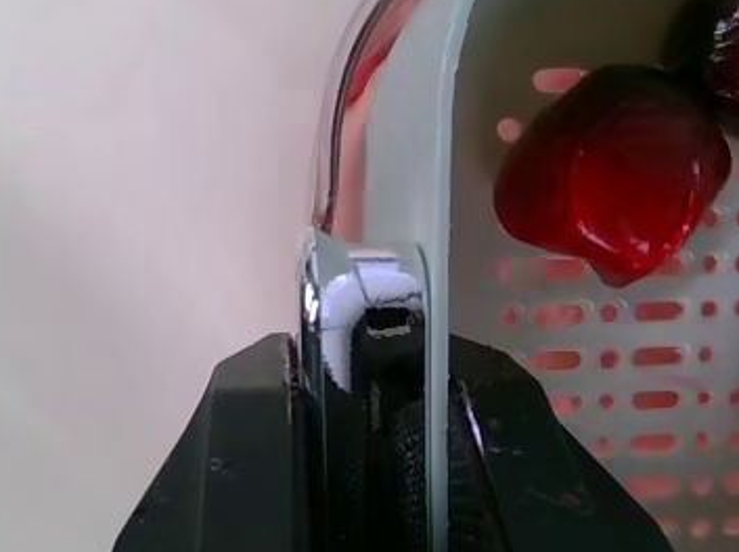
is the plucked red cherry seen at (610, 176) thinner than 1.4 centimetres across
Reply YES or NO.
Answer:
NO
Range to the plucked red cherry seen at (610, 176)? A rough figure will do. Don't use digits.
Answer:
thirteen centimetres
